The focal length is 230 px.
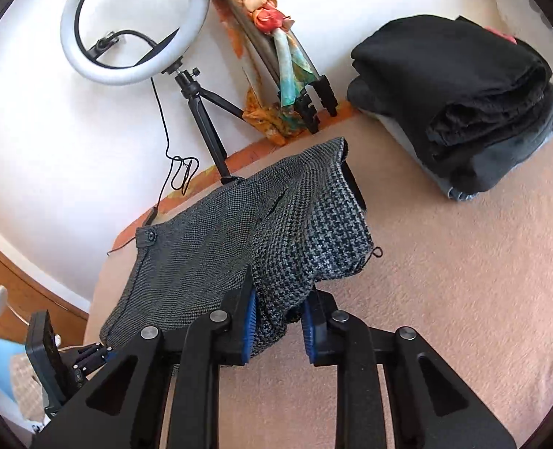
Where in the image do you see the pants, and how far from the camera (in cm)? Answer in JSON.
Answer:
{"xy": [310, 254], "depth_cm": 9.4}

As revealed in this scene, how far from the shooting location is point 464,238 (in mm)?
136

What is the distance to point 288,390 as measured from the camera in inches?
5.55

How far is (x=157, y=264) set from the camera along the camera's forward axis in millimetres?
304

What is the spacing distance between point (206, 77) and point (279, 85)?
0.142 metres

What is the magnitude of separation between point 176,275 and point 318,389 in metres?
0.210

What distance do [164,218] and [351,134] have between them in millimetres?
386

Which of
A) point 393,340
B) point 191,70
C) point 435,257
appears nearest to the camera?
point 393,340

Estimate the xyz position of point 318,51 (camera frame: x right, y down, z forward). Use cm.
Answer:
(7.0, -28.2, 28.6)

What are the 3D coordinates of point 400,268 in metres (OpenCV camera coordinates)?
(0.097, 0.035, 0.157)

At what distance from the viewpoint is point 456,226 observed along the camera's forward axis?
14.6 centimetres

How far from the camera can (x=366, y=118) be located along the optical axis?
0.291 m

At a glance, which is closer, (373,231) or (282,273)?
(282,273)

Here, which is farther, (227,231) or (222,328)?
(227,231)

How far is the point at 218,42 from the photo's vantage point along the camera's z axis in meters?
0.270

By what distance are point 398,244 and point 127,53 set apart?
485 mm

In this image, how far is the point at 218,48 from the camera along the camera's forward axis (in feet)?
0.913

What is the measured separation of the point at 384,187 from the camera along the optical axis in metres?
0.209

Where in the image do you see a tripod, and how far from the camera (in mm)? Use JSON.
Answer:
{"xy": [208, 126], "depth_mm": 320}
